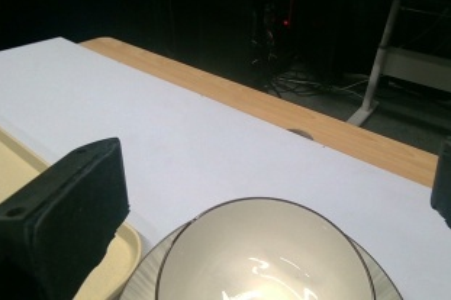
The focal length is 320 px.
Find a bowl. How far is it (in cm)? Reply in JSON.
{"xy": [261, 250], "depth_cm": 20.7}
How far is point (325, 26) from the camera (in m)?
1.647
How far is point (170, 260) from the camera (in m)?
0.171
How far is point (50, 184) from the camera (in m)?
0.064
